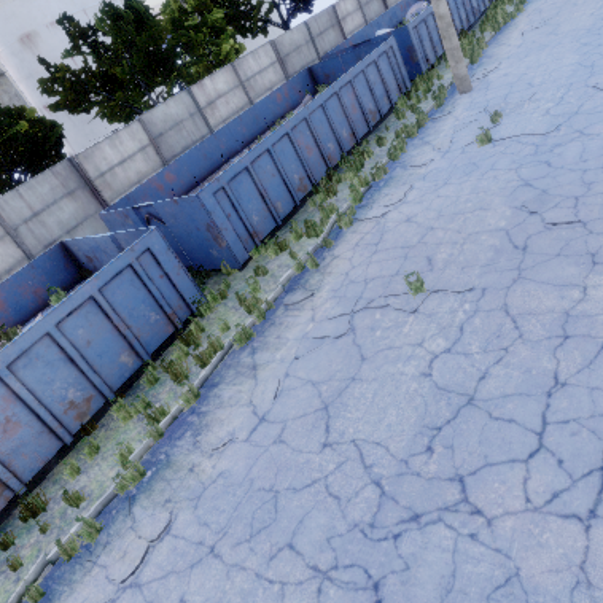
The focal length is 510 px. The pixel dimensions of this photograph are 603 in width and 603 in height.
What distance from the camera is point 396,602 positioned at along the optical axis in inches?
206

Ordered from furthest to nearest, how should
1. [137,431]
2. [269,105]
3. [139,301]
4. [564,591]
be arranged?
1. [269,105]
2. [139,301]
3. [137,431]
4. [564,591]

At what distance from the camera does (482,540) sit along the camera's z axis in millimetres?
5256

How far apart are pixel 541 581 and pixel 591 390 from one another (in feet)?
7.39

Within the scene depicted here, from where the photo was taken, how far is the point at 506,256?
856cm

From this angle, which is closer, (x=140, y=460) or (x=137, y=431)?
(x=140, y=460)

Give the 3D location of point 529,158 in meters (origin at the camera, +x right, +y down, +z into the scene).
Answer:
(5.19, -3.28, 10.94)

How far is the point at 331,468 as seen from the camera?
6.85m

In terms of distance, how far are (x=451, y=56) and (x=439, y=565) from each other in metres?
15.6

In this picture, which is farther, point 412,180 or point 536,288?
point 412,180

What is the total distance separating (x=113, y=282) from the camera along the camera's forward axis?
34.0 ft

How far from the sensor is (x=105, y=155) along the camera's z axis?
56.6 ft

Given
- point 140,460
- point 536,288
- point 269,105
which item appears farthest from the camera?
point 269,105

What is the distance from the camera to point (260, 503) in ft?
22.9

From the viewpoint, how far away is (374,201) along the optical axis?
12.8 m

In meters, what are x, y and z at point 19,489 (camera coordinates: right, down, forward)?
(-4.64, 3.05, 9.23)

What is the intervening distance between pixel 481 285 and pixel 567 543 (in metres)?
4.29

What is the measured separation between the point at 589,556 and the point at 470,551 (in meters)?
1.09

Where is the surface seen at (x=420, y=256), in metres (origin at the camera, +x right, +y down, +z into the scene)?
(2.36, -0.91, 9.79)

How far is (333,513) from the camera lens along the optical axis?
6.33m

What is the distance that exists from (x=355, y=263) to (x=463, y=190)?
308cm

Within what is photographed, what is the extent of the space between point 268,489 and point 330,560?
57.5 inches

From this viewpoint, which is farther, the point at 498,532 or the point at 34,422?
the point at 34,422
